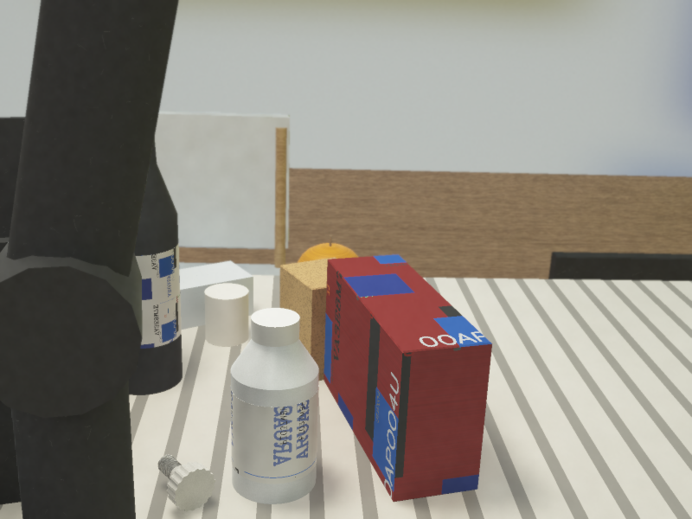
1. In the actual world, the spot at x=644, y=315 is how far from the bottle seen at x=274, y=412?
48.4 cm.
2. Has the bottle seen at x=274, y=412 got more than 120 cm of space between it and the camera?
No.
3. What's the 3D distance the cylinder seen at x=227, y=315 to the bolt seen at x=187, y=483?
23.9 cm.
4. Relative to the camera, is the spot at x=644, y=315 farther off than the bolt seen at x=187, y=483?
Yes.
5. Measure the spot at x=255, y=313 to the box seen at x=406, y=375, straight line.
10.1 cm.
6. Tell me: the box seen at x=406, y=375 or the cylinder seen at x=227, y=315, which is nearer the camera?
The box.
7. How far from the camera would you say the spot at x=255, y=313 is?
53.0 cm.
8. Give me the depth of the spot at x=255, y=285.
89.4 cm.
